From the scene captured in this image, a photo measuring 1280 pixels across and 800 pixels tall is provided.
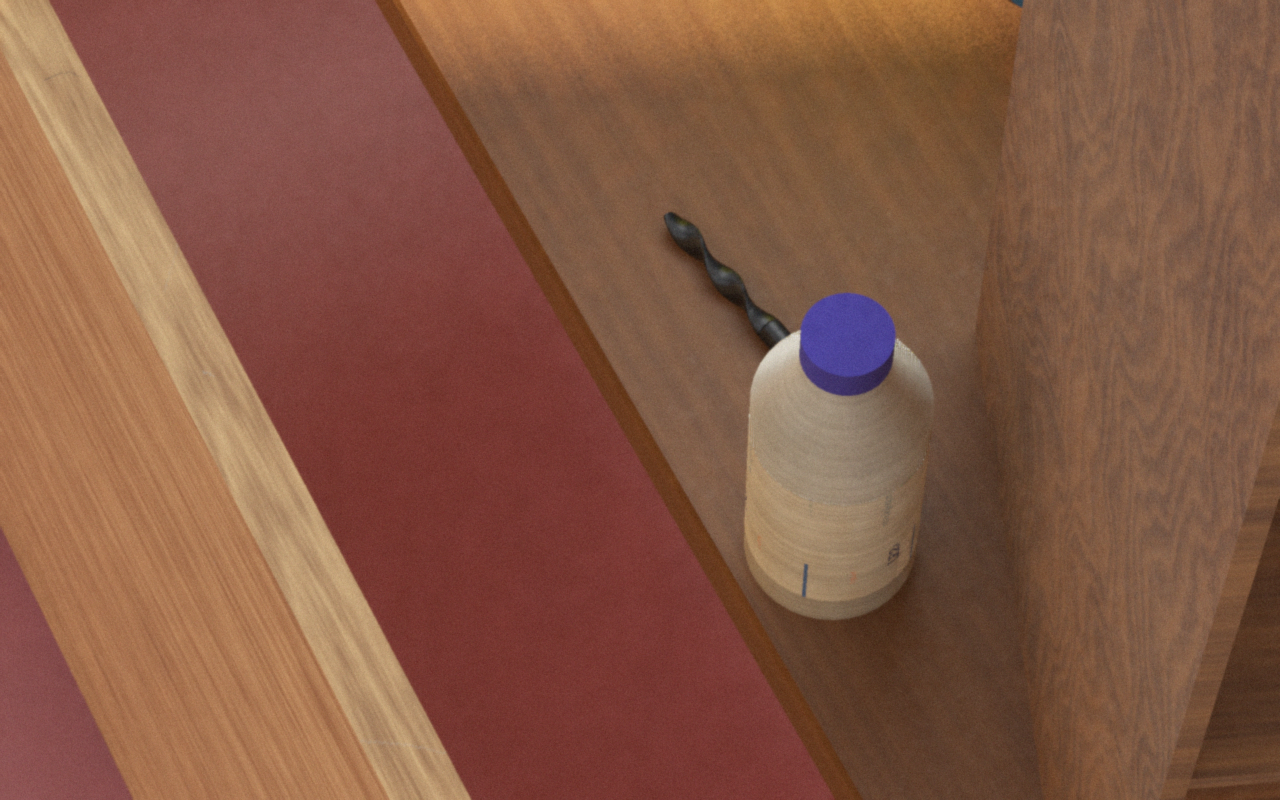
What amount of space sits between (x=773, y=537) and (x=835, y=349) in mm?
105

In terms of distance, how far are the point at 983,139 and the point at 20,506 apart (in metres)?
0.826

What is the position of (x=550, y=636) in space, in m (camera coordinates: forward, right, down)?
(2.333, -0.054, 0.142)

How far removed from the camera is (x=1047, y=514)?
124.1cm

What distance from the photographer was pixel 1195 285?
94.9cm

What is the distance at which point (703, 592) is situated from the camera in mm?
2346

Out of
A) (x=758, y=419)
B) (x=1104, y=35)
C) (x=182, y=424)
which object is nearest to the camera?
(x=1104, y=35)

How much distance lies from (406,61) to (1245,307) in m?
1.676

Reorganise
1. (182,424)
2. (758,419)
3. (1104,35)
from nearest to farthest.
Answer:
(1104,35) → (182,424) → (758,419)

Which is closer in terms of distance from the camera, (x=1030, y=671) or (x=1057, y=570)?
(x=1057, y=570)

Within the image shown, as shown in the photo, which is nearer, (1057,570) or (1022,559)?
(1057,570)

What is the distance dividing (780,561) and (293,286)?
117.5 centimetres

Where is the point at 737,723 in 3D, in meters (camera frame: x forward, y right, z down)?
(2.306, 0.058, 0.192)

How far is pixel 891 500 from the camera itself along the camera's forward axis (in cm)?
126.6

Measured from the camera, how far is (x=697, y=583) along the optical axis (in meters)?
2.349

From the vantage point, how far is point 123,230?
1161mm

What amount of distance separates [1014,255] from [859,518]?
0.328ft

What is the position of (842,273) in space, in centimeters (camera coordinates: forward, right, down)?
(140.1, 7.3, -4.6)

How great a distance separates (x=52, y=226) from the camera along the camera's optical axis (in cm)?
127.8

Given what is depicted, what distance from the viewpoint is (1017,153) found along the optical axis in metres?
1.245

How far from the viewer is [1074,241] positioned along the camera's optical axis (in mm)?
1139

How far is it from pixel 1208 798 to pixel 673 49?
35.1 cm

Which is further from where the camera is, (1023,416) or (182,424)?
(1023,416)
